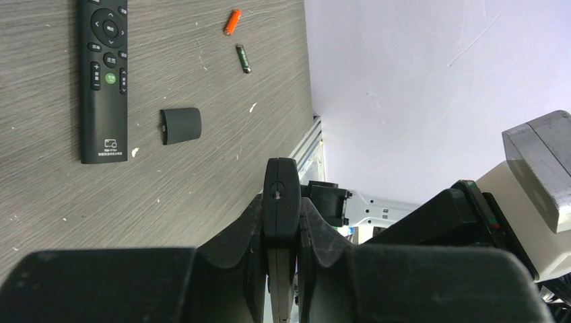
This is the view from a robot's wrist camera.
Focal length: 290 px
Pixel 277,95 has a depth from the camera of 56cm.
The depth of pixel 13,143 is 20cm.
In the real scene, pixel 11,205 and pixel 109,215 are separated by 8cm, point to point.
The camera is separated from pixel 11,205 by 20cm.
Pixel 143,103 is at a depth of 29cm.
The distance from pixel 143,103 to pixel 321,62 is 51cm.
Of pixel 26,20 and pixel 109,215, the more remote from the camera is pixel 109,215.
